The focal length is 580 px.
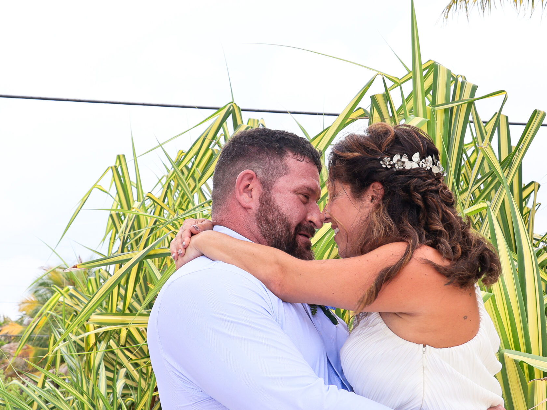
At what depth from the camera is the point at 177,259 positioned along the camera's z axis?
1228mm

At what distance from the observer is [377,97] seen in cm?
187

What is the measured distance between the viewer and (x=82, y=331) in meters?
2.55

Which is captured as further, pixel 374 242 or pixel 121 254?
pixel 121 254

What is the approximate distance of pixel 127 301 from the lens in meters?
2.26

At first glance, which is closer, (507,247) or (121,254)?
(507,247)

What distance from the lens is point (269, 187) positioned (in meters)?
1.24

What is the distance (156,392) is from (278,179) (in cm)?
121

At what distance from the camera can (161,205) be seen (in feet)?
8.34

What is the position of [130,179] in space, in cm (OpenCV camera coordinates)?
(-71, -13, 287)

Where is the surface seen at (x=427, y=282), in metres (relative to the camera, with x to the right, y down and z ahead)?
(0.28, 0.14, 1.07)

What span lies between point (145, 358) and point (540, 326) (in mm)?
1480

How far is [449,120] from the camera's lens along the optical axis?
1901 millimetres

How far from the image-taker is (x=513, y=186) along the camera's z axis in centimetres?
192

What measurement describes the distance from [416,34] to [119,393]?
5.25 feet

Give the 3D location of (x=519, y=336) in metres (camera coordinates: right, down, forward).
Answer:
(0.55, 0.29, 1.31)

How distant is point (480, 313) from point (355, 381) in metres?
0.29

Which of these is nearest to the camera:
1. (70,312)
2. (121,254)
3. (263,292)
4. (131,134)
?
(263,292)

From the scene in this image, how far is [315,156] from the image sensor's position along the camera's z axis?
1342 mm

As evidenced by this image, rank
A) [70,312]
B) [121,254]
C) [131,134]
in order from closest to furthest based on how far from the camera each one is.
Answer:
[121,254] → [131,134] → [70,312]

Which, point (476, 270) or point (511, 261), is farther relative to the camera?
point (511, 261)

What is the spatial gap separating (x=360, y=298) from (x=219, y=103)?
2.05 metres

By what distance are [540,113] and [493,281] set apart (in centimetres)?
105
